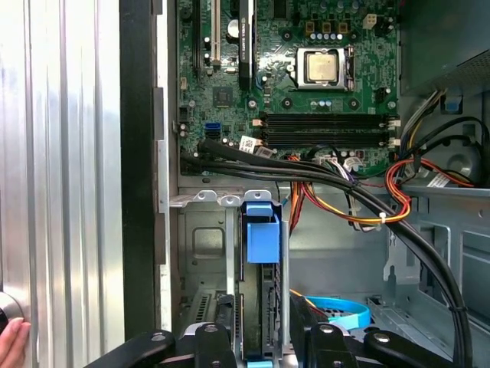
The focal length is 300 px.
Operator: the blue bracket located at (262, 234), width
Robot: About 0.8 inches
Operator: What size is the blue bracket located at (262, 234) along its longest edge?
Robot: About 1.6 inches
